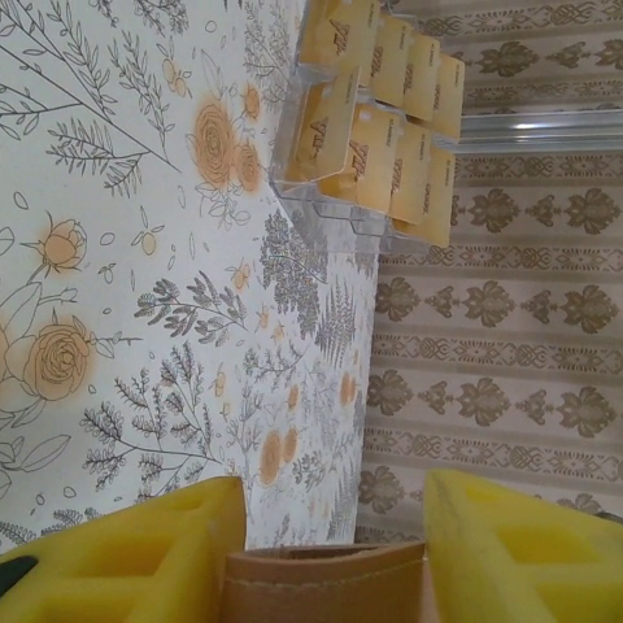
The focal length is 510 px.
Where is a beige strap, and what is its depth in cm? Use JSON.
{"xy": [339, 583], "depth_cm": 7.6}
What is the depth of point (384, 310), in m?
0.770
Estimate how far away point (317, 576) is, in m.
0.075
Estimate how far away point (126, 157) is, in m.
0.199
